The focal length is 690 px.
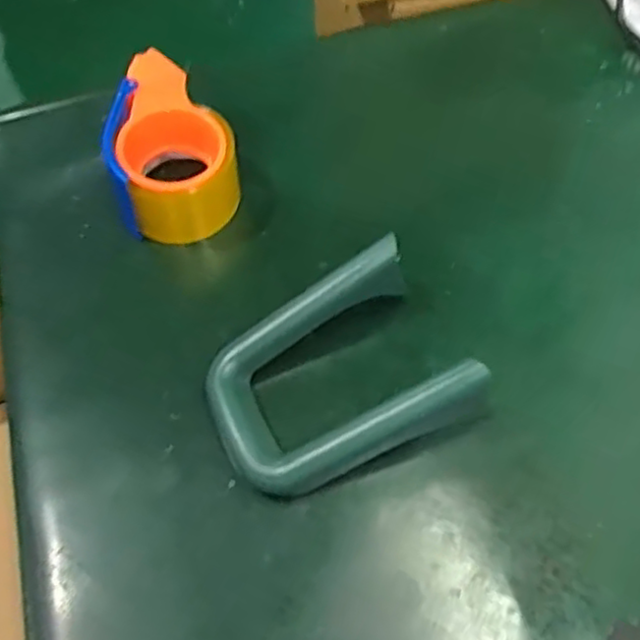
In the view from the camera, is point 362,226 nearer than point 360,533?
No

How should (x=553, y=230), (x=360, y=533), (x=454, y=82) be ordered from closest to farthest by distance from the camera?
(x=360, y=533), (x=553, y=230), (x=454, y=82)

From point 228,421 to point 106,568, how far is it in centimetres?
10.8

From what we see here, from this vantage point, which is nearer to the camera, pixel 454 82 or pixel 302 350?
pixel 302 350

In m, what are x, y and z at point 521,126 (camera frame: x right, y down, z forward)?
(0.170, -0.163, 0.570)

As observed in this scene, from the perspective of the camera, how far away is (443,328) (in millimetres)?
503

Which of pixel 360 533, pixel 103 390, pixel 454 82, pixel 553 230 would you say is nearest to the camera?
pixel 360 533

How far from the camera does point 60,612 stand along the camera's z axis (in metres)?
0.413

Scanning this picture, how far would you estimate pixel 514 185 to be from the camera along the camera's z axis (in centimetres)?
54.7

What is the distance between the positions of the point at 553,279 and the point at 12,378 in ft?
1.287

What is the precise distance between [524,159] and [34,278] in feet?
1.311

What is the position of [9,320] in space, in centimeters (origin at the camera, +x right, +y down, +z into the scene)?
(-22.7, 0.0, 50.8)

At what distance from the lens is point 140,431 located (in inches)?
18.14

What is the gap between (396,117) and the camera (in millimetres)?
560

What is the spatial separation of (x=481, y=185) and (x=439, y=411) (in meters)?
0.214

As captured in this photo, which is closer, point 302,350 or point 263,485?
point 263,485

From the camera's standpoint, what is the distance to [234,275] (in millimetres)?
537

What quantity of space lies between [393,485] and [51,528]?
0.685ft

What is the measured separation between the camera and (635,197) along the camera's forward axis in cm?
54.0

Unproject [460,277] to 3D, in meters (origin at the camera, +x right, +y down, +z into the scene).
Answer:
(0.106, -0.032, 0.520)

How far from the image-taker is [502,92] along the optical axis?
1.928 ft

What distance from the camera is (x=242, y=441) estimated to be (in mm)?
442

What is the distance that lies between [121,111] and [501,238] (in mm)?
308
